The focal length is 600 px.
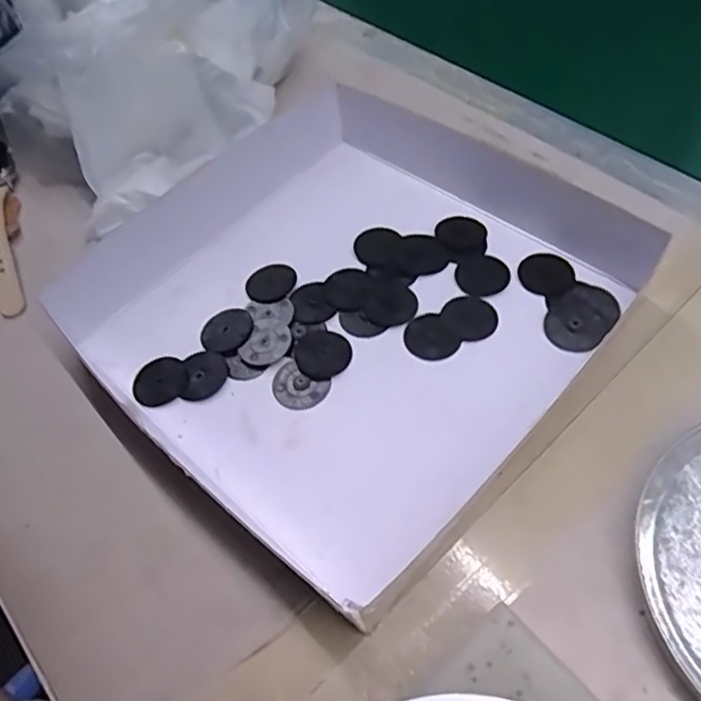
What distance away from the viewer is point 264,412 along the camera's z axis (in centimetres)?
27.3

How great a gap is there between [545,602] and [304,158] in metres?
0.270

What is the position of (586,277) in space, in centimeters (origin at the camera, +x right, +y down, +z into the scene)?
(11.6, -3.6, 29.3)

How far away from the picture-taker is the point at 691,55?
87.4cm

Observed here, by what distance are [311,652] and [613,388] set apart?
6.55 inches

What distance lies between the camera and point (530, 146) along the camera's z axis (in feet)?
1.162

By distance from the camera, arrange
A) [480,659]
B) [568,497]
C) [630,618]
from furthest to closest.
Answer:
1. [568,497]
2. [630,618]
3. [480,659]

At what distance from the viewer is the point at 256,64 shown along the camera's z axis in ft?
1.255

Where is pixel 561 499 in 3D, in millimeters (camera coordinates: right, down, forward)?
(85, 60, 240)

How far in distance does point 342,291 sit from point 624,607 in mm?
183

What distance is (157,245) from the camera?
33.0cm

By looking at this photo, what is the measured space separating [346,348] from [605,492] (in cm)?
12.8

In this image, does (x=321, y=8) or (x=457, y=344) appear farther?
(x=321, y=8)

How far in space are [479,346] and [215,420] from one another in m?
0.127

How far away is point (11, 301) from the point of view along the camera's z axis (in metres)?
0.329

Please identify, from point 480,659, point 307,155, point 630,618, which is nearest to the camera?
point 480,659

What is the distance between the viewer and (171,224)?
328mm

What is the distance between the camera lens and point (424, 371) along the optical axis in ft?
0.907

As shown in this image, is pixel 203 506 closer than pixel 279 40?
Yes

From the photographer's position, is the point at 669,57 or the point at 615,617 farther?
the point at 669,57

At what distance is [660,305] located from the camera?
283 millimetres

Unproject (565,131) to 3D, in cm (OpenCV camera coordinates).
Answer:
(12.9, -13.1, 35.6)

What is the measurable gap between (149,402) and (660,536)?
0.226 metres
